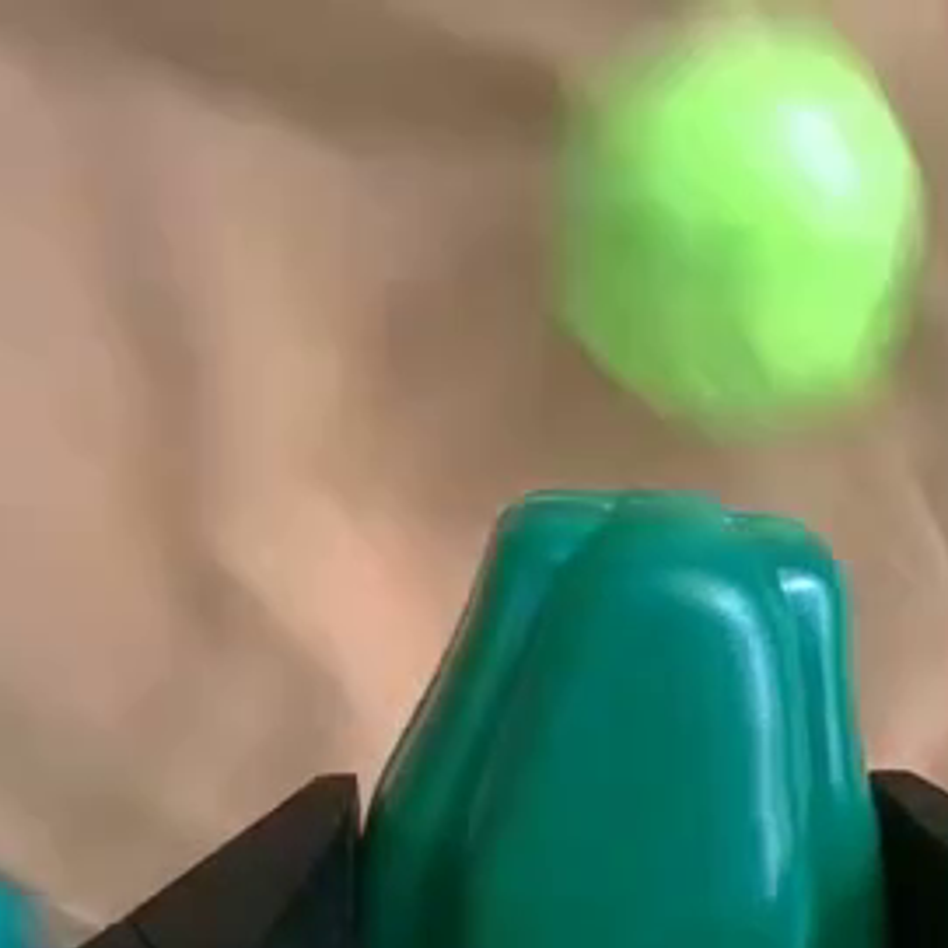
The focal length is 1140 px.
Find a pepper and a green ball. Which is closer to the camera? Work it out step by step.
Pepper: at (617, 869), depth: about 8.7 cm
Green ball: at (743, 222), depth: about 13.8 cm
Depths: 8.7 < 13.8
Answer: pepper
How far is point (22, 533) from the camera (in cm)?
20.4
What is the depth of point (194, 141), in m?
0.18
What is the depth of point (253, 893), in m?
0.08
